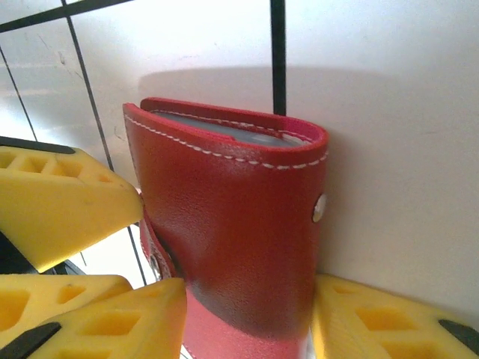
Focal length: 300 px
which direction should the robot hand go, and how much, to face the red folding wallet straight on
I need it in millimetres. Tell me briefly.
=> Move 3 millimeters left and 38 millimeters up to align with the red folding wallet.
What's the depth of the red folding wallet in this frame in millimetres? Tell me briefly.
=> It's 67 millimeters away.
